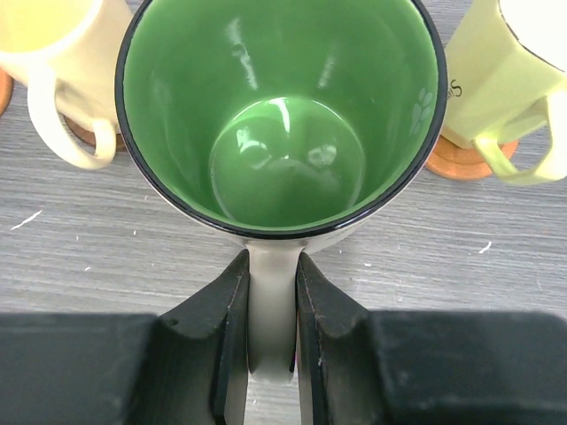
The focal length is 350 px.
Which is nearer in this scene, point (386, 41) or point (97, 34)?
point (386, 41)

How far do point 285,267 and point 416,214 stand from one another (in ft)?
0.58

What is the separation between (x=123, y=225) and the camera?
257 millimetres

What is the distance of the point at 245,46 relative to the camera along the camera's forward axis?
0.14 m

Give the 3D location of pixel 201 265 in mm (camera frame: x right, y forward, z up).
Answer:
(-56, 252, -35)

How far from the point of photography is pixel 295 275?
4.46 inches

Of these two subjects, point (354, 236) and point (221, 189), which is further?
point (354, 236)

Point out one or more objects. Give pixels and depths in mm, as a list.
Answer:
- coaster [456,159]: 257 mm
- yellow cup [505,71]: 165 mm
- green-inside cup [284,115]: 169 mm

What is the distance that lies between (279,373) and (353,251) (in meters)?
0.16

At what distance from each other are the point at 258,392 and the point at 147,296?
0.10 metres

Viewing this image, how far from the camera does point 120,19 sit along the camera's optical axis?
0.640ft

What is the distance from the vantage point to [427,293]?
0.813 feet

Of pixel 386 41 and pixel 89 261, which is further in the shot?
pixel 89 261

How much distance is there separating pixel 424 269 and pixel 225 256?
14.5cm

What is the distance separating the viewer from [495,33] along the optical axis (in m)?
0.16

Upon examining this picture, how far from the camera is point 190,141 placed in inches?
5.83

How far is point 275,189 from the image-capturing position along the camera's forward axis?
0.17 meters

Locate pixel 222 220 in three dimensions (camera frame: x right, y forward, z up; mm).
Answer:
(-16, 99, -1)
